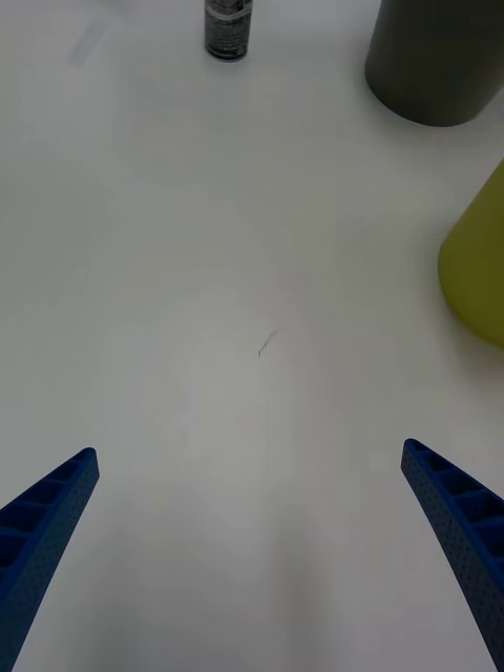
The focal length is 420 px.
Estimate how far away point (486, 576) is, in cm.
10.8
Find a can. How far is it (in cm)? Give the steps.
Pixel: (226, 28)
Endpoints: (205, 30), (249, 30)
Size in the image = 249 − 205 = 44 px
True size ≈ 4.8 cm
Depth = focal length × true size ÷ size in the image = 420 × 4.8 ÷ 44 = 45.8 cm
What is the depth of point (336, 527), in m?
0.304
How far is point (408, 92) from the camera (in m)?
0.456
